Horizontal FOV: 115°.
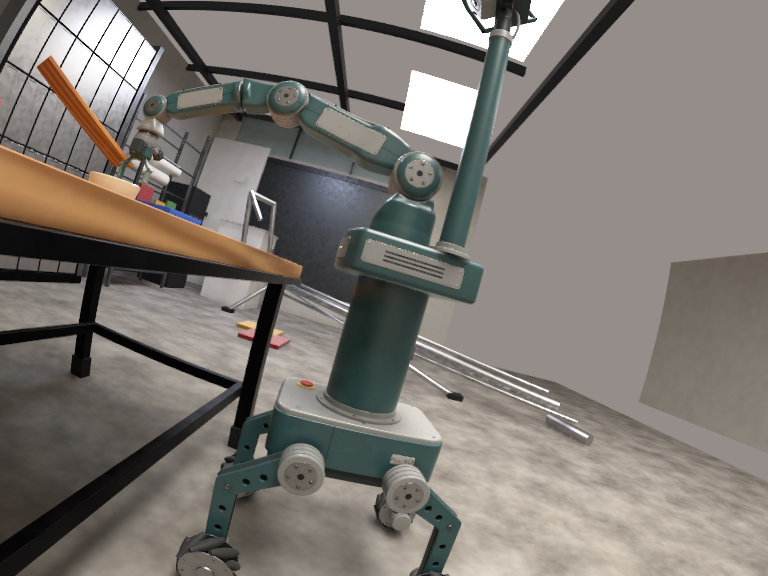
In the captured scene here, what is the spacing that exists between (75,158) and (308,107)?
3.055m

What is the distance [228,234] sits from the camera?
16.773ft

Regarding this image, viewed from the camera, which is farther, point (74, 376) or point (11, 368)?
point (74, 376)

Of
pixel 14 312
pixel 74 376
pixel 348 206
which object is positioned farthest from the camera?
pixel 348 206

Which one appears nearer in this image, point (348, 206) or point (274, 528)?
point (274, 528)

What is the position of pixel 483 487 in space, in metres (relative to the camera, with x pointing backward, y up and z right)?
(-1.574, -0.924, 0.461)

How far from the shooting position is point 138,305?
121.15 inches

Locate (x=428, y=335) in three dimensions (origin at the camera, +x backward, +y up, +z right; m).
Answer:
(-6.498, -0.811, 0.760)

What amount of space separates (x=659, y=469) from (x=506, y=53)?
3130mm

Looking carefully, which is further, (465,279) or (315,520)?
(315,520)

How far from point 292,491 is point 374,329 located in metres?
0.368

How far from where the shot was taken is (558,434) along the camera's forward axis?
2885mm

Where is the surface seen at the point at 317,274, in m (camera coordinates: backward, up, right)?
(-6.425, 0.228, -1.124)

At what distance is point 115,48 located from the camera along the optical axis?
92.31 inches

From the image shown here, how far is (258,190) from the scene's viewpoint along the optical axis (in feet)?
21.013

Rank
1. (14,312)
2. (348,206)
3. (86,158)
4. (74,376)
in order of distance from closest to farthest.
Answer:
(74,376) → (14,312) → (86,158) → (348,206)

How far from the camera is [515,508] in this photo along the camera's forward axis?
1402 millimetres

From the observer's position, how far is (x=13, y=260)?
6.624 feet

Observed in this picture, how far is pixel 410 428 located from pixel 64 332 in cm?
134.6

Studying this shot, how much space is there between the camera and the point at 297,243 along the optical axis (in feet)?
21.059

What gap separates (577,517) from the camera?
1370 mm

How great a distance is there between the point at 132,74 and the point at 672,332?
994.8 cm

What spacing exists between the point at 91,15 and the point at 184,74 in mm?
3108
